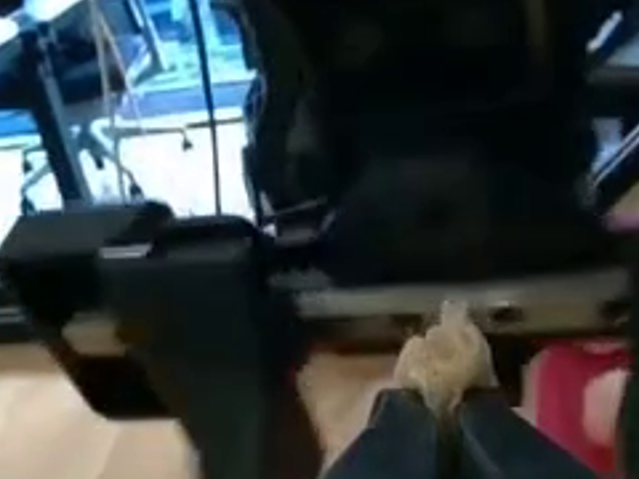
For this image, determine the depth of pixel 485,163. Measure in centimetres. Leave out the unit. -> 16.0
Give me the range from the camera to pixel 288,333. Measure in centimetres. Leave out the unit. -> 16.2
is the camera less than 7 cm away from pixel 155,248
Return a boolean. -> false
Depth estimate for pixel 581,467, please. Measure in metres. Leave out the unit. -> 0.079
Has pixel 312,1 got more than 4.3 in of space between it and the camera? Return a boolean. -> true
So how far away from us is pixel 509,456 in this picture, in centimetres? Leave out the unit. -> 8.2
